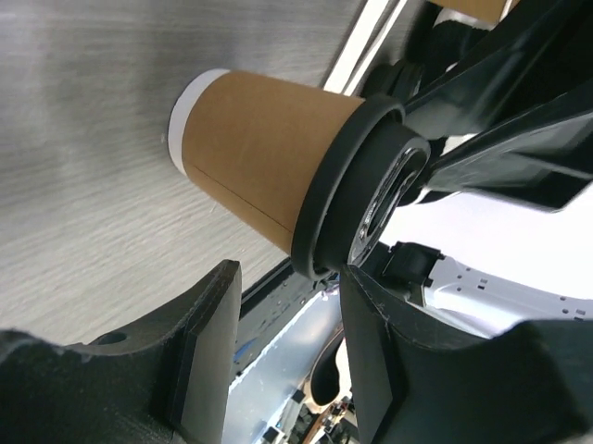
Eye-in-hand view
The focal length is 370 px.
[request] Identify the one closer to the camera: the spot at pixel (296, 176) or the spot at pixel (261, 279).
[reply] the spot at pixel (296, 176)
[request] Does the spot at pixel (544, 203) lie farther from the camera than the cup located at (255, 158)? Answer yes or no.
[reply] yes
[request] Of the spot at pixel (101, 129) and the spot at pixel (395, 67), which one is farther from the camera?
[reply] the spot at pixel (395, 67)
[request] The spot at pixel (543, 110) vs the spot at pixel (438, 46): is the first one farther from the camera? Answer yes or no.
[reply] no
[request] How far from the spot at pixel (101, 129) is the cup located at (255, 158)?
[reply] 6.3 cm
